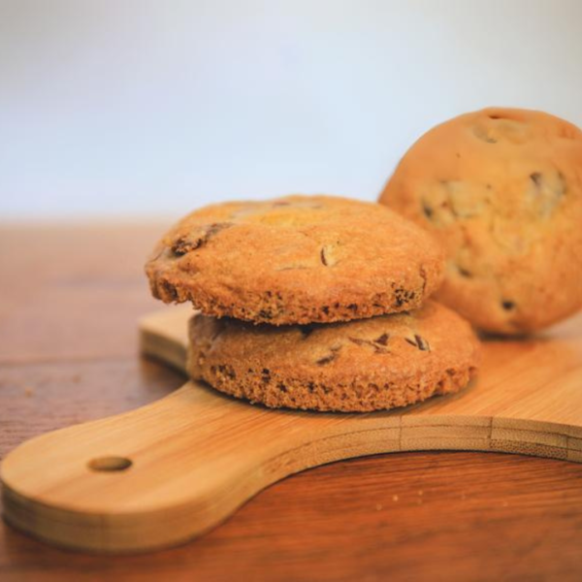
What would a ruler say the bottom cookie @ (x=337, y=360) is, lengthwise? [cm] close to 6.9 cm
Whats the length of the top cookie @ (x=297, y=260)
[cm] 7.0 cm end to end.
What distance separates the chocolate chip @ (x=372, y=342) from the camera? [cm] I'd say 30.5 cm.
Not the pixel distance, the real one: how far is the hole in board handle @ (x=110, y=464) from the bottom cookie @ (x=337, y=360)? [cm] roughly 6.0 cm
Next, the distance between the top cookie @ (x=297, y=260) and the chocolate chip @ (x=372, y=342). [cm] Estimated: 2.7 cm.
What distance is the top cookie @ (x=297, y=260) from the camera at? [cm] I'd say 30.0 cm.
